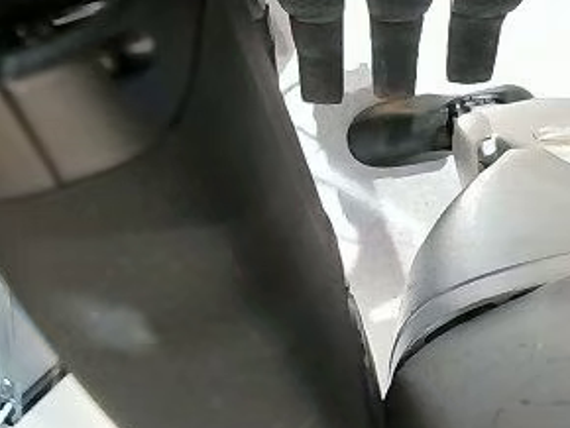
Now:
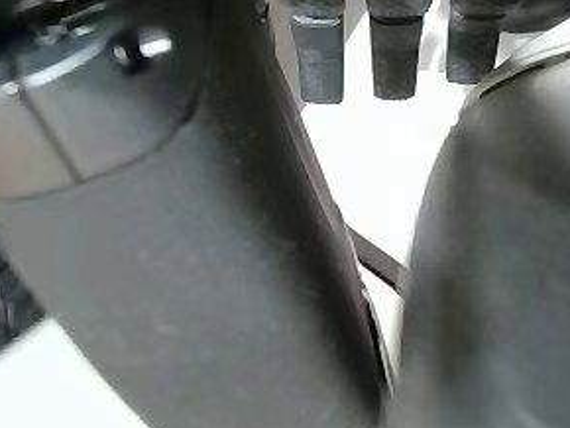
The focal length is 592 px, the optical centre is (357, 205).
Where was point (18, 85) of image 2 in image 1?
moved
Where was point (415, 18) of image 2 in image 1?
on the gripper
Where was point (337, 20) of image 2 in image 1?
on the gripper
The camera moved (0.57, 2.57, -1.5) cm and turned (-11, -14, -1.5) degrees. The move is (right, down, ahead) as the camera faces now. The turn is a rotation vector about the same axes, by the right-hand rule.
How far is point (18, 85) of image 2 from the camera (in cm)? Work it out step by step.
Same point in image 1: it moved, so can't triangulate
Depth ≈ 4.5 cm
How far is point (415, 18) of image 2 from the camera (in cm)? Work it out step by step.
Same point in image 1: it moves with the camera, so can't triangulate
Depth ≈ 15.4 cm
